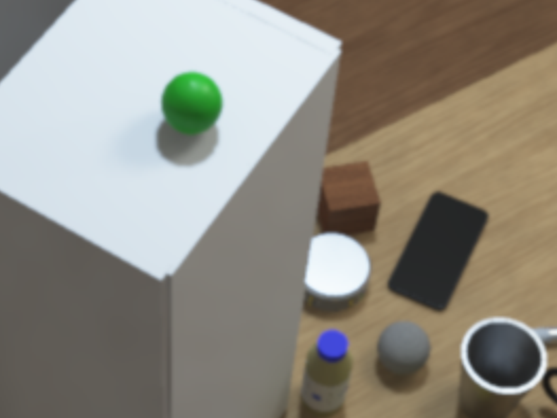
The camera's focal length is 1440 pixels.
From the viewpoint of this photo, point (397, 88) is 2.69 meters away.
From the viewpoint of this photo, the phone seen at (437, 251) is 1.63 meters away.
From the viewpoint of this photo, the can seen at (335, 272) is 1.58 meters away.
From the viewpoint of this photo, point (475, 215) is 1.66 meters away.
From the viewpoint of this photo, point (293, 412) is 1.52 meters away.
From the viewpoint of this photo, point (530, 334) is 1.47 meters away.
